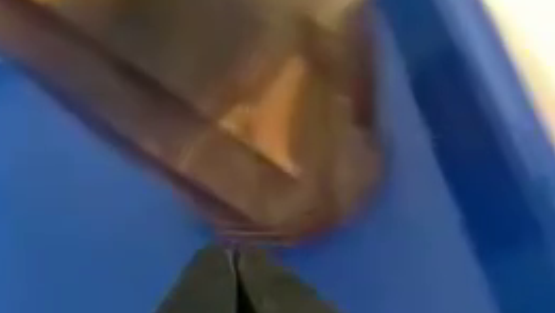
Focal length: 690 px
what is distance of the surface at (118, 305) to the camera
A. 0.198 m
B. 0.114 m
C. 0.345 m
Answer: A. 0.198 m
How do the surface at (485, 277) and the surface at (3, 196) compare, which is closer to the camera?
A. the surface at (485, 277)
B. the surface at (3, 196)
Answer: A. the surface at (485, 277)
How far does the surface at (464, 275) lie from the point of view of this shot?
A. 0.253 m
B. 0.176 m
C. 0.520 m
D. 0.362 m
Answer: B. 0.176 m
